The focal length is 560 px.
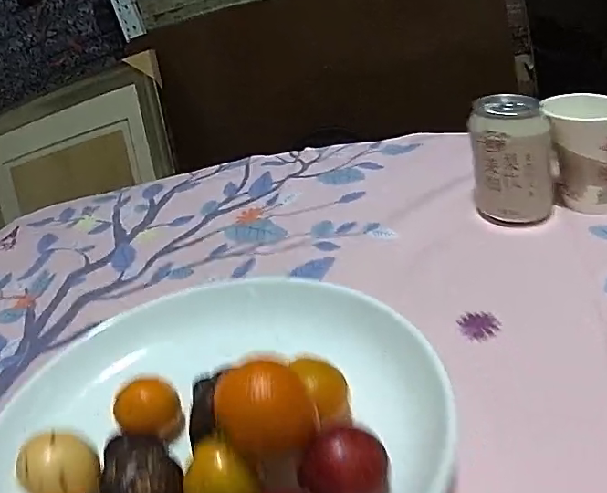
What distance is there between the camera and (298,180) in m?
0.565

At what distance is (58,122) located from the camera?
1.393 metres

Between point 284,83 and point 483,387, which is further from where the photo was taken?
point 284,83

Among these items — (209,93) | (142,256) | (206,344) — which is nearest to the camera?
(206,344)

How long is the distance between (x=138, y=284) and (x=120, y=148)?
3.304ft

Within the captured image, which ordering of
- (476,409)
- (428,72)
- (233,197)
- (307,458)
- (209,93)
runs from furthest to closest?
(209,93) > (428,72) > (233,197) > (476,409) > (307,458)

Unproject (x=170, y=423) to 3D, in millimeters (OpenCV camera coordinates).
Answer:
(-69, 91, 276)

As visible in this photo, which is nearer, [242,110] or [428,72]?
[428,72]

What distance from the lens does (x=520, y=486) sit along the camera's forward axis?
0.227 m

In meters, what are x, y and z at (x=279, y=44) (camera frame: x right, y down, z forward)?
(-0.044, -0.483, 1.273)

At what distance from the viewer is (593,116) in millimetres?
409

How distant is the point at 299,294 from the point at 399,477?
0.140 meters

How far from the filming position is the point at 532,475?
23.0 cm

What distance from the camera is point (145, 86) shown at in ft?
4.336

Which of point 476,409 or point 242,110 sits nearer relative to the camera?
point 476,409

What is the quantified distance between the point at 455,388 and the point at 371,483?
10.0 centimetres

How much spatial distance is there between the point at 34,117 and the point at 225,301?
131.8 centimetres

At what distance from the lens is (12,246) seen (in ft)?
2.071

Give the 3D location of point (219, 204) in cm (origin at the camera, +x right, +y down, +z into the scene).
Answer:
(-8.3, -4.4, 56.6)

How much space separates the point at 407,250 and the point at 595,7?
3.108ft

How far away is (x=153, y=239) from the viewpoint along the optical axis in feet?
1.764

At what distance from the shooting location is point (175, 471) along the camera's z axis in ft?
0.768

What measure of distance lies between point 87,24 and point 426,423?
4.899 ft
